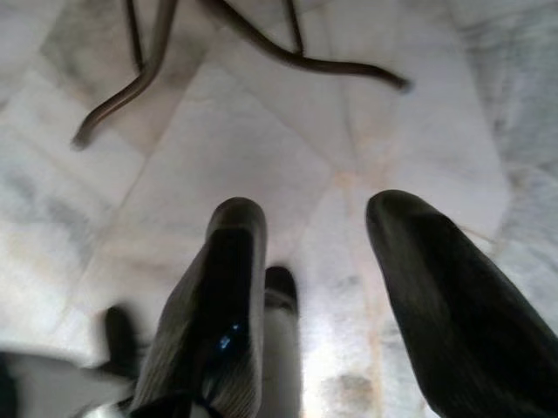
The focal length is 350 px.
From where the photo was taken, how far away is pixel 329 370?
0.602 metres

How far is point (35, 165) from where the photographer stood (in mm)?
670

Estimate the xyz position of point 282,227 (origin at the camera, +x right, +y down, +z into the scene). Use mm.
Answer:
(7, 37, 633)

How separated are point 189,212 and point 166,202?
1.89 inches

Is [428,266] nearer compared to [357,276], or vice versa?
[428,266]

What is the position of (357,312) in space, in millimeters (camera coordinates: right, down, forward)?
(136, 182, 610)

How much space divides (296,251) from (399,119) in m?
0.308

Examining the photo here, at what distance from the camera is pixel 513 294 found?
63 millimetres

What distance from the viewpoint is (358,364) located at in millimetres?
601

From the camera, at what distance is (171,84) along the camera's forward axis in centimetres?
67.0

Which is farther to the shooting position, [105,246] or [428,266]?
[105,246]

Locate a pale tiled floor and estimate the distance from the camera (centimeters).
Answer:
[262,131], 65.6 centimeters

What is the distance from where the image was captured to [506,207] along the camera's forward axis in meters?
0.627

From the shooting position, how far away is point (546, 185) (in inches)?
24.76

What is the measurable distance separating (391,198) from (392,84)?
62.9 centimetres

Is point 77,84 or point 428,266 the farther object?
point 77,84

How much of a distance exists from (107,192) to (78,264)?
0.140m

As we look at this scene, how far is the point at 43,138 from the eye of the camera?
67.5 centimetres
